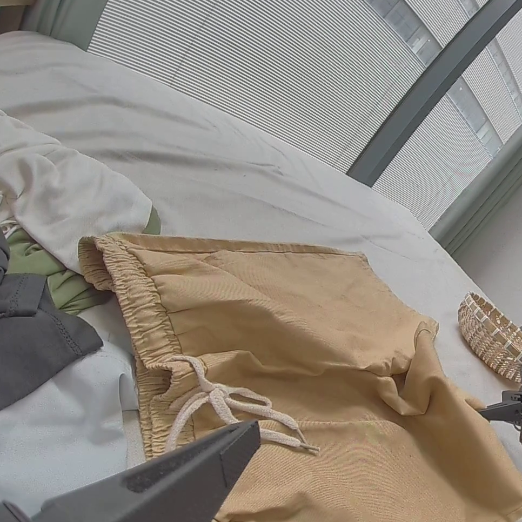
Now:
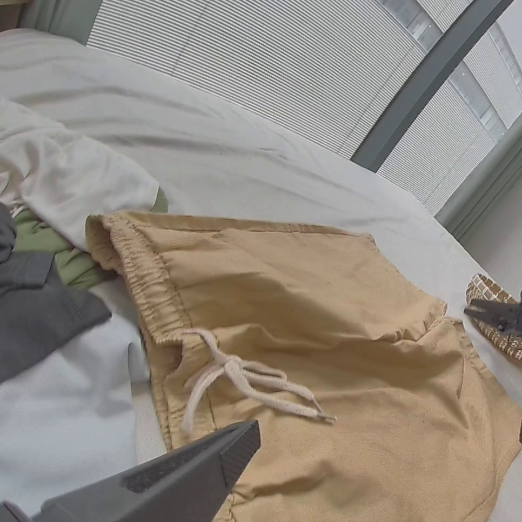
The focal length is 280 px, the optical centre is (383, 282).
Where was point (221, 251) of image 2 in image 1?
[212, 276]
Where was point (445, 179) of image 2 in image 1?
[441, 193]
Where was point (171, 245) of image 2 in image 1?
[163, 268]
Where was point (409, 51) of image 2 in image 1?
[409, 64]
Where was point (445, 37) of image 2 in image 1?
[444, 52]
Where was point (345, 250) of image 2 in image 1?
[337, 270]
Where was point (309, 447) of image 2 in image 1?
[288, 477]
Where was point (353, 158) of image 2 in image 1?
[349, 171]
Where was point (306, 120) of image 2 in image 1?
[303, 132]
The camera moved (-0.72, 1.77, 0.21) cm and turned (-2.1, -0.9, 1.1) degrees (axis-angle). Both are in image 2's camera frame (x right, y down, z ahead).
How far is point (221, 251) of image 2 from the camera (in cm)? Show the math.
Match in image 1: (212, 276)
Lens distortion: too large to triangulate
Estimated depth: about 21.2 cm
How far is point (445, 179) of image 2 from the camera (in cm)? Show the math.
Match in image 1: (441, 193)
Lens distortion: small
Without the rotation = (441, 193) rotated by (2.1, 0.9, -1.1) degrees = (445, 180)
Shift in y = 180 - 179 = 1 px, too small to triangulate
Estimated depth: about 177.4 cm
